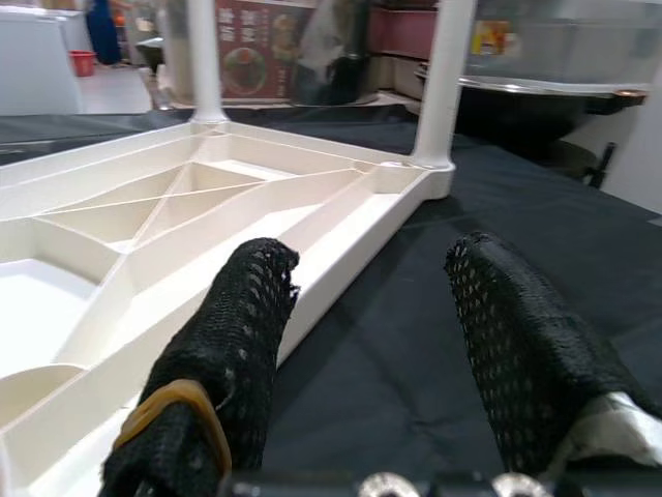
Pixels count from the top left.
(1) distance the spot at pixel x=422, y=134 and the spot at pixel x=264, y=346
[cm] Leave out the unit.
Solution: 40.5
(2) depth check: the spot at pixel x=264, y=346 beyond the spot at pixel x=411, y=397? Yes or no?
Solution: no
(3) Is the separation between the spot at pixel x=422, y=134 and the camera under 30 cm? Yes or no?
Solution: no
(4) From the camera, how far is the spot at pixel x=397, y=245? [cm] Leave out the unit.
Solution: 34.7
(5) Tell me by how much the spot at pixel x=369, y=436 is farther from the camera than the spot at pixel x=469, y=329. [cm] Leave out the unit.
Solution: 10.2
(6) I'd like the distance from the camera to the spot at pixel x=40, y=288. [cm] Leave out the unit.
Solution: 25.7
